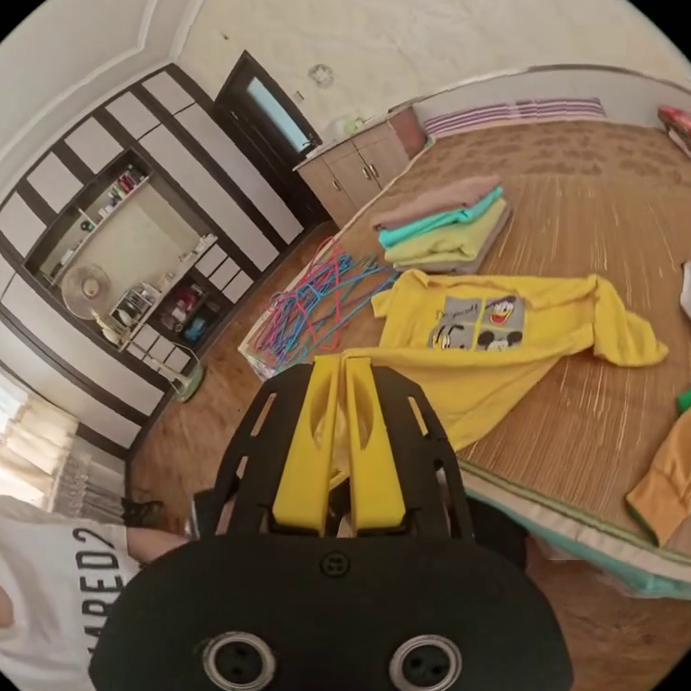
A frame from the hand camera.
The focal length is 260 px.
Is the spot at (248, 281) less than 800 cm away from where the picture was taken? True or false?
true
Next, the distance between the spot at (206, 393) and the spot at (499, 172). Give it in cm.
Best guess: 288 cm.
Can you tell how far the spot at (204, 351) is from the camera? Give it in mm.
About 3015 mm.
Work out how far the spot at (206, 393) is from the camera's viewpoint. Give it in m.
Somewhere near 2.42 m.
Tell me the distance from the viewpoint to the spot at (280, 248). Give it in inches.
Maybe 135 in.
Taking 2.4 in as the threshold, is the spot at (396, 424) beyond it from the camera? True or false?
true
